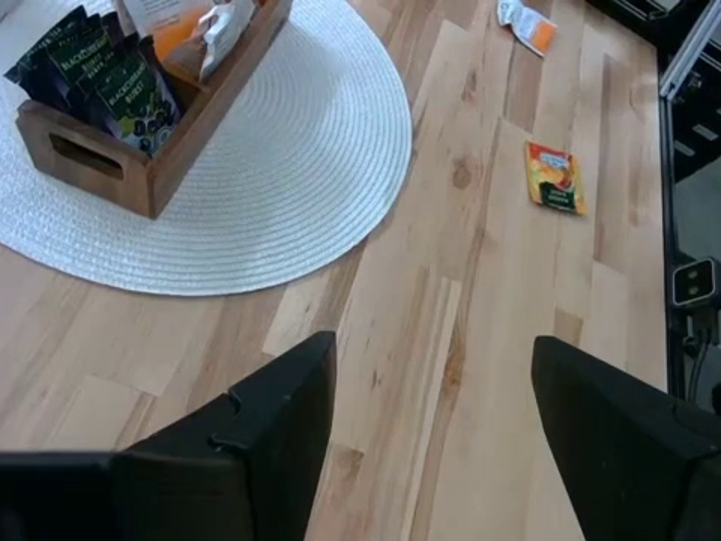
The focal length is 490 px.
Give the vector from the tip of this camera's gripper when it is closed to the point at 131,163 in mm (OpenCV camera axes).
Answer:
(-152, -82, 186)

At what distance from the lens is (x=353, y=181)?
0.411 m

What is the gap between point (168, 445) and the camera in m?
0.061

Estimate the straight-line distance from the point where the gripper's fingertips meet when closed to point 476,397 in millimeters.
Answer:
283

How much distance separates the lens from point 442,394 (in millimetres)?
362

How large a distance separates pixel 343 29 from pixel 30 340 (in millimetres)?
376

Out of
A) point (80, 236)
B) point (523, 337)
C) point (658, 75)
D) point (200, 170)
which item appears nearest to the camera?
point (80, 236)

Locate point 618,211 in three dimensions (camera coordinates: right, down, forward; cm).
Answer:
(28.6, -6.6, 51.6)

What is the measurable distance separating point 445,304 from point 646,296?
9.47 inches

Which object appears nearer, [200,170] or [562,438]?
[562,438]

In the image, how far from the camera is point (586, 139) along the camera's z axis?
0.548m

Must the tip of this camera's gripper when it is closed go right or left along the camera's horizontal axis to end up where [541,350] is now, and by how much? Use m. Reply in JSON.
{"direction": "right", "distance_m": 0.019}

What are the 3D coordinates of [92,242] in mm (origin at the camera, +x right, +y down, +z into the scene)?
(-171, -18, 327)

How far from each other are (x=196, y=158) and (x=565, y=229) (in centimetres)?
34.8

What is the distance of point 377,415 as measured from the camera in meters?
0.341

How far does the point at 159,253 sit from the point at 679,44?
77.8 centimetres

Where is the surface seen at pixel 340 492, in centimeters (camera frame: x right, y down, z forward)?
(-1.2, 14.3, 31.4)

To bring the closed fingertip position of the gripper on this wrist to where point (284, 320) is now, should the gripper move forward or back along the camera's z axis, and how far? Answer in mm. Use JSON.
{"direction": "forward", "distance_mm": 239}

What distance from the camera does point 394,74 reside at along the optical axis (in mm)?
478

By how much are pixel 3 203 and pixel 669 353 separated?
21.98 inches

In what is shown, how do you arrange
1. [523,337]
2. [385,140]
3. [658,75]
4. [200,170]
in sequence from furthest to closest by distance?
[658,75] > [385,140] > [523,337] > [200,170]

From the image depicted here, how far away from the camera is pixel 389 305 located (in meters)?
0.378

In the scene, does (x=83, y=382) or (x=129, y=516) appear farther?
(x=83, y=382)

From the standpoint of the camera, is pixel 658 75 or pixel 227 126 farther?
pixel 658 75

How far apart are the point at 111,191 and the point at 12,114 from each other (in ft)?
0.304

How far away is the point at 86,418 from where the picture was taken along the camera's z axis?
11.35 inches

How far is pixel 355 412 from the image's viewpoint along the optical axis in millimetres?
337
